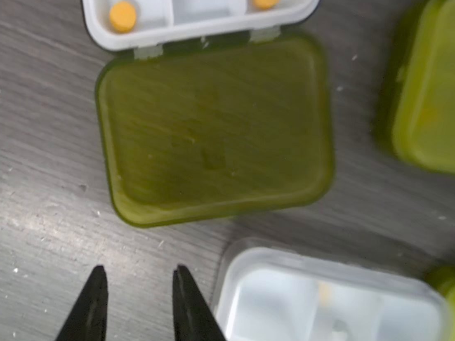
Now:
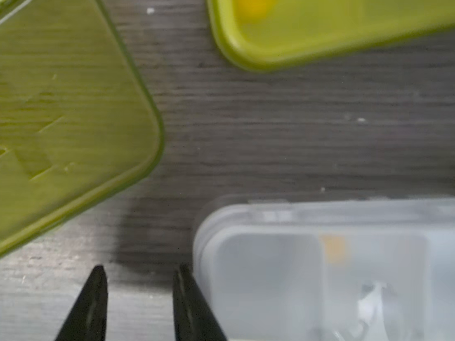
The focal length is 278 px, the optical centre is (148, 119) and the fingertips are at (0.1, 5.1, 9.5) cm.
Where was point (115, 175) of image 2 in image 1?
[271, 194]
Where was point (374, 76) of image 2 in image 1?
out of view
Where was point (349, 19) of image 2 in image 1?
out of view
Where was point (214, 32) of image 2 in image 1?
[396, 129]
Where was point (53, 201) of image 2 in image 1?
[213, 194]
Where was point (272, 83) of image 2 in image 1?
[398, 171]
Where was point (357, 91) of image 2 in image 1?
[446, 198]
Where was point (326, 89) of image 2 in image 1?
[429, 189]
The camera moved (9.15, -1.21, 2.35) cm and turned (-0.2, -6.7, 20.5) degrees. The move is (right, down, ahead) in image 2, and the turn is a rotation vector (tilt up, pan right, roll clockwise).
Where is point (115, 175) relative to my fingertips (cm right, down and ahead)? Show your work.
In image 1: (271, 194)
Lens distortion: small
Without the rotation = (271, 194) rotated by (0.2, 6.7, -20.5) degrees = (332, 141)
Disparity in x = 332 - 115 = 217 px
Pixels from centre = 332 - 148 = 184 px
Depth = (focal length × move right - pixels from centre × move ahead) / disparity = (278 × 9.15 - 184 × 2.35) / 217 = (2543.7 - 432.4) / 217 = 2111.3 / 217 = 9.7 cm
Right of the camera ≈ -1.2 cm
Down from the camera ≈ 1.8 cm
From the fingertips = (right, down, depth) - fingertips = (-1.2, 1.8, 9.7) - (0.1, 5.1, 9.5) = (-1.3, -3.3, 0.2) cm
Would the fingertips close on that exact spot? no
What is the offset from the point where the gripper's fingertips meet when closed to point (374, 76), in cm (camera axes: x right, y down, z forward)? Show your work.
In image 1: out of view, so can't triangulate
Depth by eye ≈ 8.9 cm
Right of the camera = (x - centre x) × depth / focal length = (374 - 148) × 8.9 / 278 = 7.2 cm
Down from the camera = (y - centre y) × depth / focal length = (76 - 119) × 8.9 / 278 = -1.4 cm
From the fingertips = (right, down, depth) - fingertips = (7.2, -1.4, 8.9) - (0.1, 5.1, 9.5) = (7.1, -6.5, -0.6) cm
Would the fingertips close on that exact spot? no
